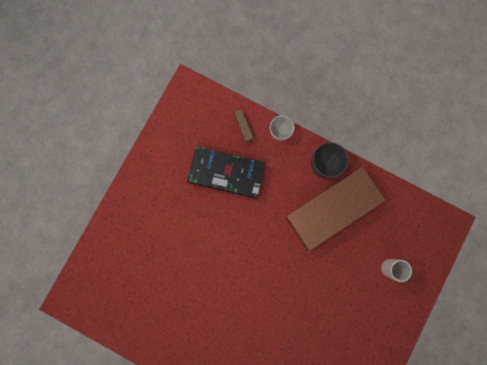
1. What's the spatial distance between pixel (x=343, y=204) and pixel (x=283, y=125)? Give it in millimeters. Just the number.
269
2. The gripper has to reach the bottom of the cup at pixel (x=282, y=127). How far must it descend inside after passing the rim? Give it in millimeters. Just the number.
44
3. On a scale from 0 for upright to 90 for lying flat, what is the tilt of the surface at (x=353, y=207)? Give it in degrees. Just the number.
90
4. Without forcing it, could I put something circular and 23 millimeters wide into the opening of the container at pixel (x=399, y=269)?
Yes.
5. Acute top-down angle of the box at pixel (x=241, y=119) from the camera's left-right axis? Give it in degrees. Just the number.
69
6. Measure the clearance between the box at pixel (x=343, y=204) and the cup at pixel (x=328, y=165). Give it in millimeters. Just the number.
14
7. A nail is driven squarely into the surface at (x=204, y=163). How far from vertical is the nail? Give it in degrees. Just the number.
0
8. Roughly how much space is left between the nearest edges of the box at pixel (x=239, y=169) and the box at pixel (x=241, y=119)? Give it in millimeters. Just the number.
46
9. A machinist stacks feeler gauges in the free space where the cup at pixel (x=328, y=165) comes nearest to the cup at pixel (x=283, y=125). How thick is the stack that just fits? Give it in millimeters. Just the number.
74
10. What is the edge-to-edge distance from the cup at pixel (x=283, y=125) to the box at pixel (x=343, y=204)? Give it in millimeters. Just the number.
169
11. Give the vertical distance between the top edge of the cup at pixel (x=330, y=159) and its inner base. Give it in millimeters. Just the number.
63
